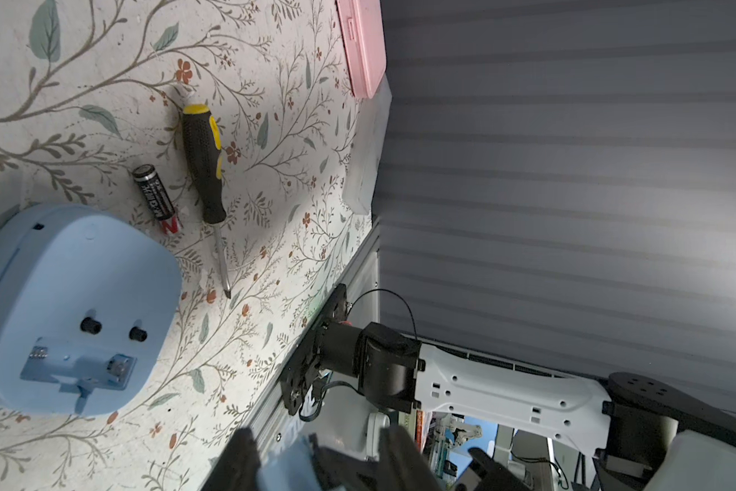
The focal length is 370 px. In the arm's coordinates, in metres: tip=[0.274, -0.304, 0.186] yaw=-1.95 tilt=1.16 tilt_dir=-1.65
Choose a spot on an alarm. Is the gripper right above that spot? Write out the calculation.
Alarm: at (59, 305)
Where the gripper would land: (17, 343)
Error right in the picture ≈ 0.017 m
Error up in the picture ≈ 0.009 m
Picture right, in the arm's axes = (cos(yaw), sin(yaw)) = (cos(-1.95), sin(-1.95)) = (-0.370, -0.929)
Picture up, in the arm's axes = (-sin(yaw), cos(yaw)) = (0.929, -0.370)
Move = error right × picture right + error up × picture up = 0.017 × (-0.370, -0.929) + 0.009 × (0.929, -0.370) = (0.002, -0.019) m
New position = tip + move = (0.274, -0.304) + (0.002, -0.019) = (0.276, -0.323) m
Length of the move = √(0.002² + (-0.019)²) = 0.019 m
Lined up (within 0.02 m)? 0.019 < 0.02, so yes
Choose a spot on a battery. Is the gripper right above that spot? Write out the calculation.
Battery: at (156, 199)
Where the gripper would land: (17, 343)
Error right in the picture ≈ 0.097 m
Error up in the picture ≈ 0.044 m
Picture right, in the arm's axes = (cos(yaw), sin(yaw)) = (cos(-1.95), sin(-1.95)) = (-0.370, -0.929)
Picture up, in the arm's axes = (-sin(yaw), cos(yaw)) = (0.929, -0.370)
Move = error right × picture right + error up × picture up = 0.097 × (-0.370, -0.929) + 0.044 × (0.929, -0.370) = (0.005, -0.106) m
New position = tip + move = (0.274, -0.304) + (0.005, -0.106) = (0.279, -0.410) m
Length of the move = √(0.005² + (-0.106)²) = 0.106 m
Lined up (within 0.02 m)? 0.106 ≥ 0.02, so no
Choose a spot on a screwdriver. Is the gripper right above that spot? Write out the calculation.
Screwdriver: at (207, 177)
Where the gripper would land: (17, 343)
Error right in the picture ≈ 0.135 m
Error up in the picture ≈ 0.055 m
Picture right, in the arm's axes = (cos(yaw), sin(yaw)) = (cos(-1.95), sin(-1.95)) = (-0.370, -0.929)
Picture up, in the arm's axes = (-sin(yaw), cos(yaw)) = (0.929, -0.370)
Move = error right × picture right + error up × picture up = 0.135 × (-0.370, -0.929) + 0.055 × (0.929, -0.370) = (0.001, -0.146) m
New position = tip + move = (0.274, -0.304) + (0.001, -0.146) = (0.275, -0.450) m
Length of the move = √(0.001² + (-0.146)²) = 0.146 m
Lined up (within 0.02 m)? 0.146 ≥ 0.02, so no
